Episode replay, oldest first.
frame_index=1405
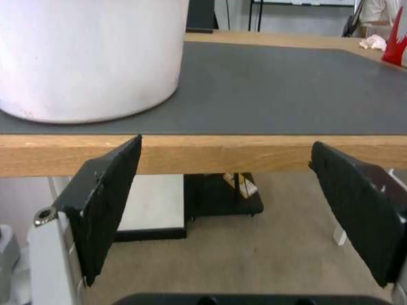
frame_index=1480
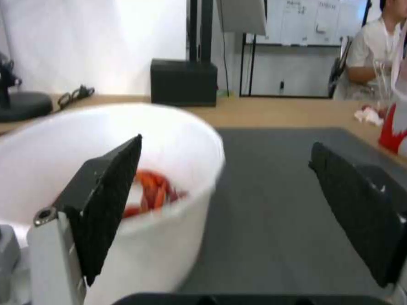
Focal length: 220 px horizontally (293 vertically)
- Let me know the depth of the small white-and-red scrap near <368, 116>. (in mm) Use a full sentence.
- Measured from the camera, the small white-and-red scrap near <368, 116> is 686 mm away.
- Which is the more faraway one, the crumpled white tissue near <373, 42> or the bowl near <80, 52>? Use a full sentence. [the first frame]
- Between the crumpled white tissue near <373, 42> and the bowl near <80, 52>, the more distant from the lens is the crumpled white tissue.
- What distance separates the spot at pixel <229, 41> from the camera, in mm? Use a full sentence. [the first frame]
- The spot at pixel <229, 41> lies at roughly 570 mm from the camera.
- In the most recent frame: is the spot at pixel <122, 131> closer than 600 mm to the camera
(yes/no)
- Yes.
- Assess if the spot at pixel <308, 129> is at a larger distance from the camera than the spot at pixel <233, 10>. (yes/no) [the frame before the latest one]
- No.
